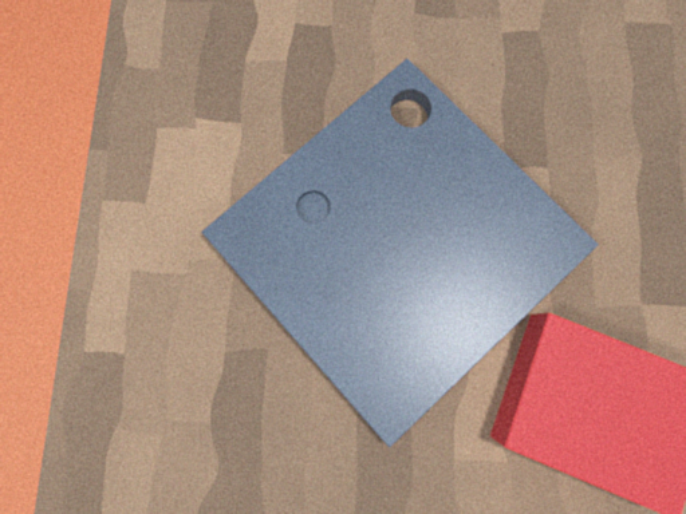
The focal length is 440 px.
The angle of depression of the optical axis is 80 degrees.
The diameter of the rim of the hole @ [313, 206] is 2.1 cm.
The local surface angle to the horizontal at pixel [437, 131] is 0 degrees.
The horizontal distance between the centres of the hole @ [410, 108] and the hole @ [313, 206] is 8.8 cm.
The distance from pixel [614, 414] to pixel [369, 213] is 17.1 cm.
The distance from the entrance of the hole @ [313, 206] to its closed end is 0.5 cm.
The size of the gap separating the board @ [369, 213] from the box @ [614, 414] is 0.4 cm.
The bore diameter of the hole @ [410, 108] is 2.6 cm.
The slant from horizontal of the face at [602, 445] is 0 degrees.
